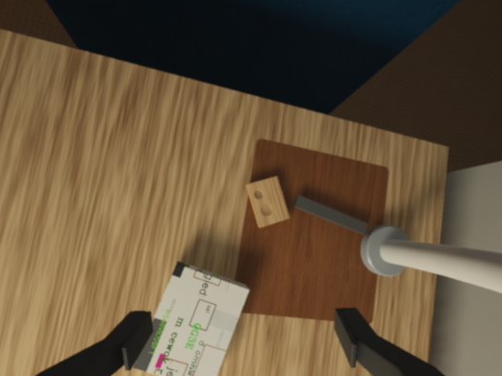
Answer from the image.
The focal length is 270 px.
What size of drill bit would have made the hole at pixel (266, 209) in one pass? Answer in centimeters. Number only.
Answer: 2.0
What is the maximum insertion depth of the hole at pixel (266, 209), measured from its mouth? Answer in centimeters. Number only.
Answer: 0.3
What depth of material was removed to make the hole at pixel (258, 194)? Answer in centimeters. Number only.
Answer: 0.4
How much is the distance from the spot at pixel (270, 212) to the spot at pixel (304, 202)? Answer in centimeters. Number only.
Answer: 6.0
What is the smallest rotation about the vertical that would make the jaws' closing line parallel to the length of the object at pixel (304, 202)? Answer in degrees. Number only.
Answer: 21
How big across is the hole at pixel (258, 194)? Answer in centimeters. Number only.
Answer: 1.5
